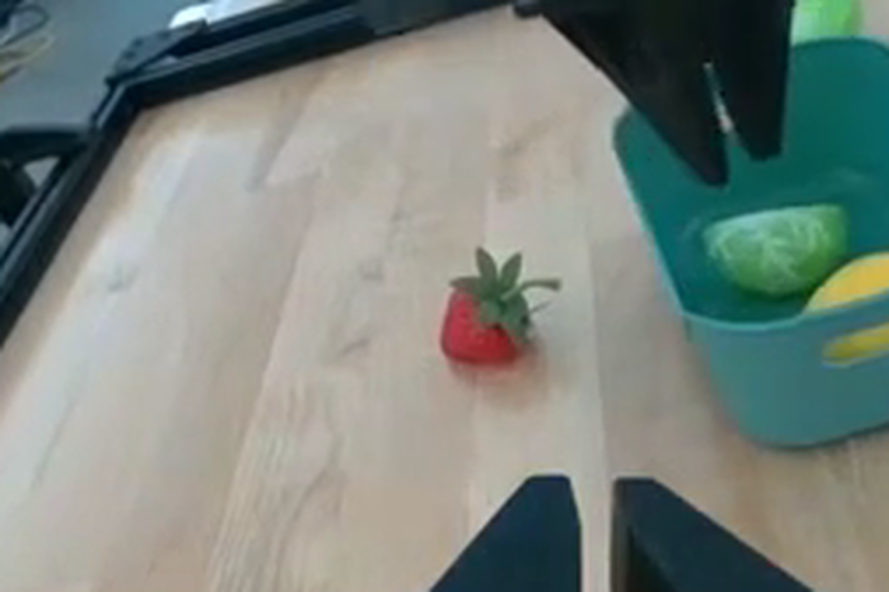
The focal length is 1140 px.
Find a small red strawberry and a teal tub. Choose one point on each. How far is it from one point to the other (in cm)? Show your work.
Small red strawberry: pixel (491, 310), depth ≈ 40.9 cm
Teal tub: pixel (887, 155), depth ≈ 40.1 cm
Difference across the image ≈ 15.0 cm
Depth difference = 40.9 − 40.1 = 0.8 cm
Straight-line distance = √(difference across the image² + depth difference²) = √(15.0² + 0.8²) = 15.0 cm
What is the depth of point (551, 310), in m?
0.439
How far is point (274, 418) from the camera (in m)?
0.444
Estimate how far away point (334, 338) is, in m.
0.472
